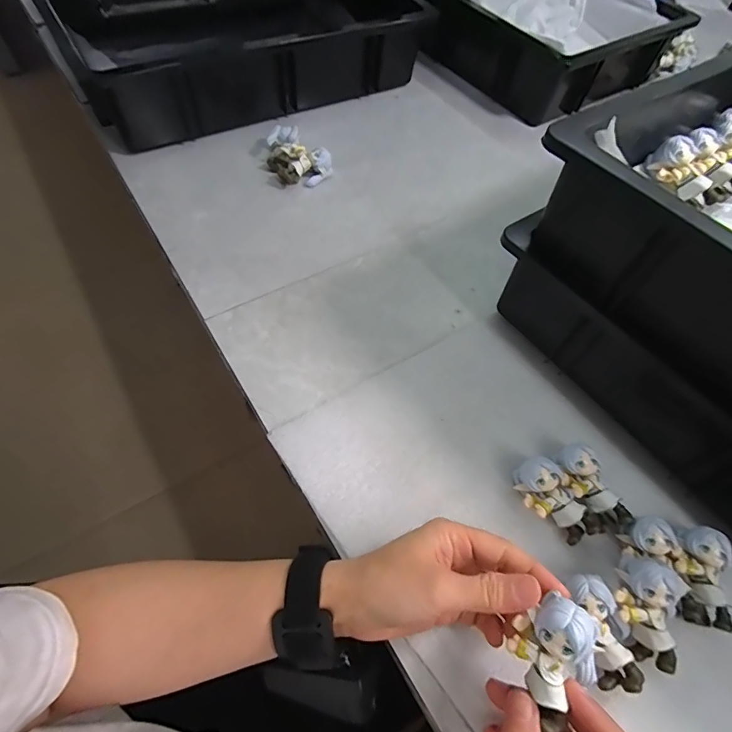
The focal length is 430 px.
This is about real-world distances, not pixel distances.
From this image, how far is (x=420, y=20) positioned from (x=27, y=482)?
6.012 feet

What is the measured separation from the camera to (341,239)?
454 mm

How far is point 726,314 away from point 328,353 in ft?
1.013

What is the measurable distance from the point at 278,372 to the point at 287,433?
0.195 feet

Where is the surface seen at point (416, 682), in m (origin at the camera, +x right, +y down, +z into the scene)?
(0.031, 0.197, 0.265)

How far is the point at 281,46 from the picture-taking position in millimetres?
495

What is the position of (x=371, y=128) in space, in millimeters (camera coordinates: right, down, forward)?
(7, -316, 568)

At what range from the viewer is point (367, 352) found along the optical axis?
0.390m

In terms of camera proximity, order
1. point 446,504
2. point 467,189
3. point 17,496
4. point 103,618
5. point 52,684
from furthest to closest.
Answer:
point 17,496 > point 467,189 > point 446,504 > point 103,618 > point 52,684

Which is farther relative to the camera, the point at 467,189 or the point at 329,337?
the point at 467,189

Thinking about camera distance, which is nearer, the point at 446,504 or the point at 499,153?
the point at 446,504

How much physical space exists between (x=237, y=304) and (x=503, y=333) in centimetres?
25.6

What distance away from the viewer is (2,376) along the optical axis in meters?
1.474

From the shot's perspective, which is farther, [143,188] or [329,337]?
[143,188]

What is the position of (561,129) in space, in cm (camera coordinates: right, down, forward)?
(12.6, -15.2, 27.4)

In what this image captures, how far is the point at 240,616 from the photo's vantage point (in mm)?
252

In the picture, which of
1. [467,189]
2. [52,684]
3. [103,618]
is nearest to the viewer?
[52,684]

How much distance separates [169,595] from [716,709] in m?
0.346

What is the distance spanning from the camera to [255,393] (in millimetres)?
358

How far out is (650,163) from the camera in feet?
1.174

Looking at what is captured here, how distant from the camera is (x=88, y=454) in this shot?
1578 mm

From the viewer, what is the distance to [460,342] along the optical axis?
40.1cm

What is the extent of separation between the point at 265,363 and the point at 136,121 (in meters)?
0.339
